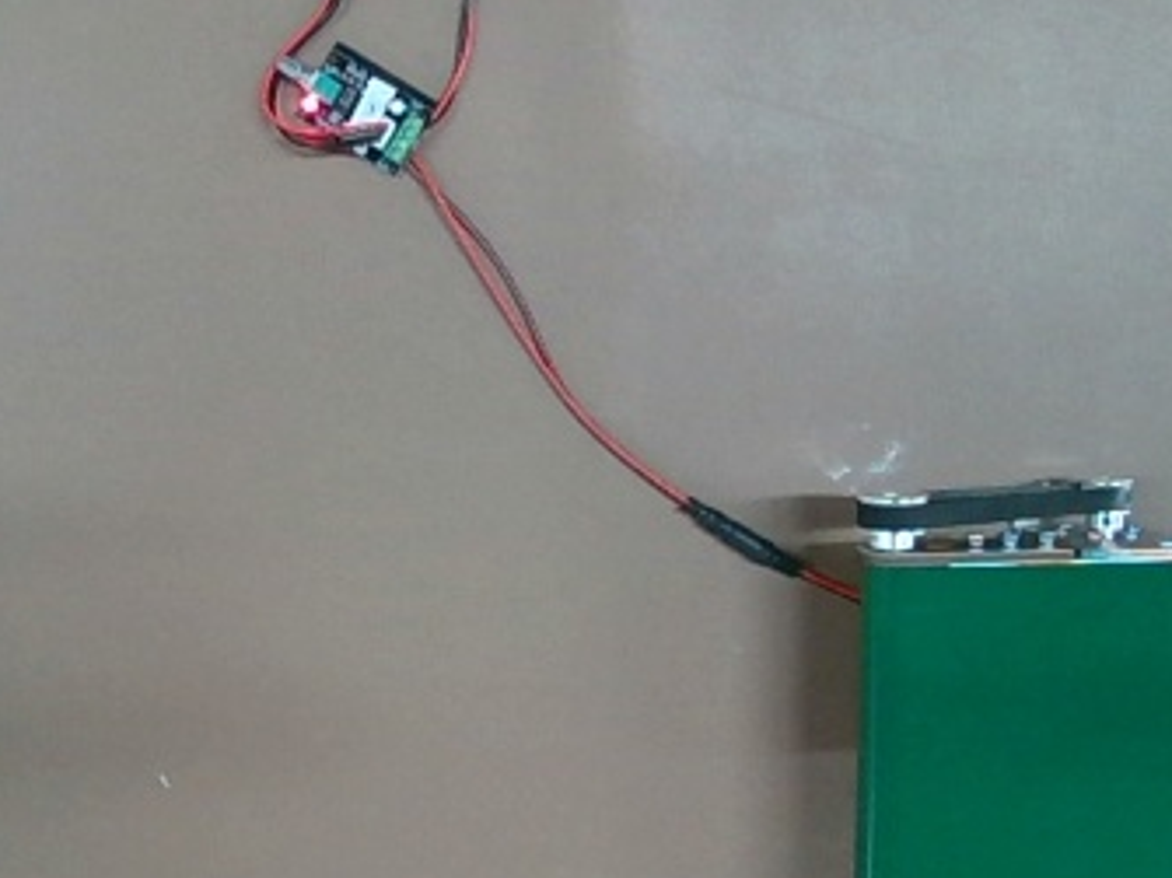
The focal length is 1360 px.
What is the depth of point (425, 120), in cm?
56.4
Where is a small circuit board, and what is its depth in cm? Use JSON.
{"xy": [358, 96], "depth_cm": 56.0}
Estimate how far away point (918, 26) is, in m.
0.568
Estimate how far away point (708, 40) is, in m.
0.568
